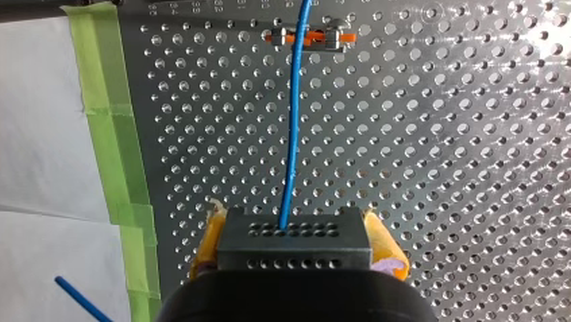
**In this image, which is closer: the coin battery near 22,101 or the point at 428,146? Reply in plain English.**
There isn't a coin battery in this view.

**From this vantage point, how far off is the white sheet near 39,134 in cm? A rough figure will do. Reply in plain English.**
About 42 cm.

